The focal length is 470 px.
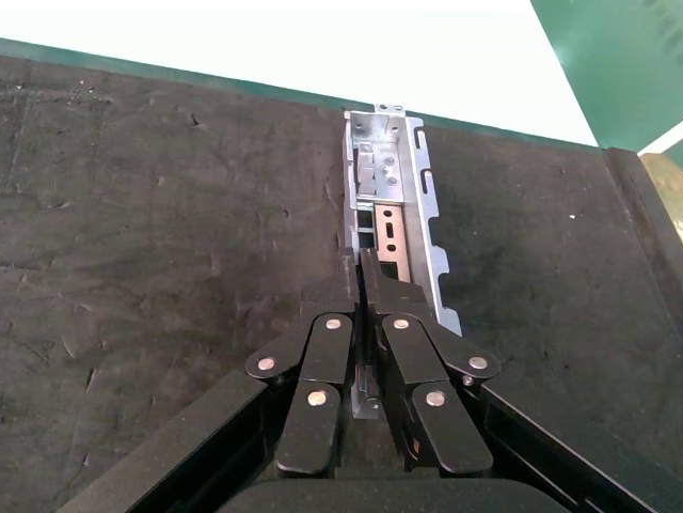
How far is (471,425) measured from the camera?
0.09m

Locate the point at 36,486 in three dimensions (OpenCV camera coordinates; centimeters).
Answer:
(-7.8, 5.9, 11.5)

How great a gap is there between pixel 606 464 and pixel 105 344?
0.426 ft

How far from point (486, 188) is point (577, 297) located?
0.233 ft

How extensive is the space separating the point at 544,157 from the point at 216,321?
0.22 meters

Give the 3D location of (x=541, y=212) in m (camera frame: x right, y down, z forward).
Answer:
(0.108, -0.024, 0.252)

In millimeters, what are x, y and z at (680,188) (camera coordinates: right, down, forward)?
(219, -44, 304)

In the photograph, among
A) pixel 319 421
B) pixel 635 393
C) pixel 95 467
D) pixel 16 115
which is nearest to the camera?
pixel 319 421

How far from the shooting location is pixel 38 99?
6.66 inches

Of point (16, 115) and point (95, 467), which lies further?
point (16, 115)

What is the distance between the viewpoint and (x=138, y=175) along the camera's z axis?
16.9 cm

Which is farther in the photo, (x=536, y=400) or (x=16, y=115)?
(x=16, y=115)

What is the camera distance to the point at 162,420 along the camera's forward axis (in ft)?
0.44

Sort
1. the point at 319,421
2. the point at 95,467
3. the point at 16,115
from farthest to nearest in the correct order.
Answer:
the point at 16,115 → the point at 95,467 → the point at 319,421

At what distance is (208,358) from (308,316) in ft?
0.14

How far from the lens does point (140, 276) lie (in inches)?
5.95

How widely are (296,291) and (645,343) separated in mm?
183

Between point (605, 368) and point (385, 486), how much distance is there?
190 mm

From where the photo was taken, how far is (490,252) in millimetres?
225

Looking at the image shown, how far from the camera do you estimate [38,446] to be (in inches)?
4.68

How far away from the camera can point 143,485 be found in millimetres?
72

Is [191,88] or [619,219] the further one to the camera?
[619,219]

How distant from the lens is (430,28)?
423 mm
